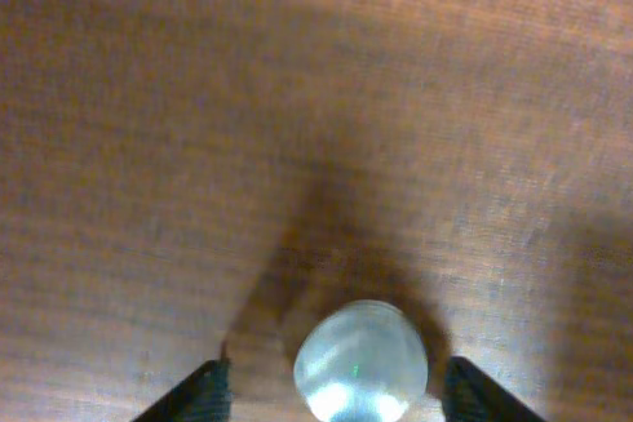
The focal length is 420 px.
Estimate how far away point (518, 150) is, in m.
0.089
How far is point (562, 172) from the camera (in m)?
0.090
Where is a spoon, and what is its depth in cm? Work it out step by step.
Pixel: (359, 369)
Edges: (318, 418), (406, 319)
Span in the image = √((406 - 318)² + (418 - 319)²) = 132 px
Actual span ≈ 2.9 cm
Depth = focal length · actual span / span in the image = 420 · 2.9 / 132 = 9.2 cm
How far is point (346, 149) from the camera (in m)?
0.090
